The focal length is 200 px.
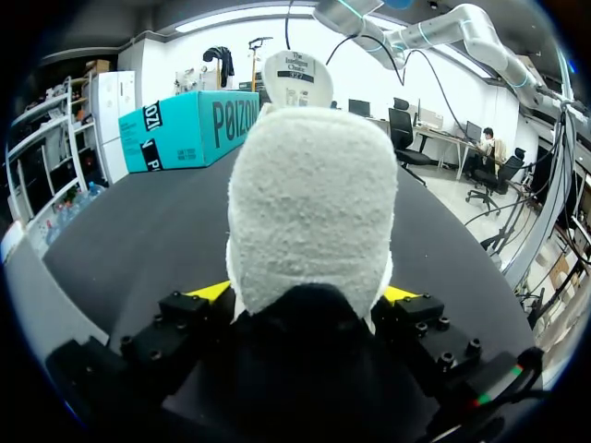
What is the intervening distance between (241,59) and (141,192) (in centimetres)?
291.4

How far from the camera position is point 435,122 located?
2.62 meters

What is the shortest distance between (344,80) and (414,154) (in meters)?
1.55

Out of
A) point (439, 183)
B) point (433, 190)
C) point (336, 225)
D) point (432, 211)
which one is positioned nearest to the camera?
point (336, 225)

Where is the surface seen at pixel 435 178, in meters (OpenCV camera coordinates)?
(2.144, -0.610, 2.494)

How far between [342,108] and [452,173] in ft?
8.36

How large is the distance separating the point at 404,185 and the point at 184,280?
0.35 metres

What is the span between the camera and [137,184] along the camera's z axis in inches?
11.74

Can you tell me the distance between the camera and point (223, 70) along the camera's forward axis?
1913 millimetres

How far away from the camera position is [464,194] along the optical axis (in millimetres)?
2099

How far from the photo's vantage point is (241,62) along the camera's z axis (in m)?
2.06

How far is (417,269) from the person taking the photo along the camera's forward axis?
0.15 metres

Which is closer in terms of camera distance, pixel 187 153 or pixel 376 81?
pixel 187 153

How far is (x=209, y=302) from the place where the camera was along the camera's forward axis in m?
0.07

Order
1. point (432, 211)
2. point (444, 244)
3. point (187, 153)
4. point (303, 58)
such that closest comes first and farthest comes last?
point (303, 58)
point (444, 244)
point (432, 211)
point (187, 153)

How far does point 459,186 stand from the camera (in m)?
2.34

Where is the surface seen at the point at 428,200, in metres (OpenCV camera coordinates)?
(0.208, -0.027, 0.266)

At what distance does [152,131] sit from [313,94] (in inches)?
14.61

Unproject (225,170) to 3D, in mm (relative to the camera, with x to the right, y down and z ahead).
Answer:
(-137, -87, 335)

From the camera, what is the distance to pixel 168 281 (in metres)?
0.13

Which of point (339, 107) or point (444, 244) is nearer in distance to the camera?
point (444, 244)

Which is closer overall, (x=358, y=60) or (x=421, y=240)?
(x=421, y=240)

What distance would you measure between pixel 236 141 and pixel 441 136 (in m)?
3.25
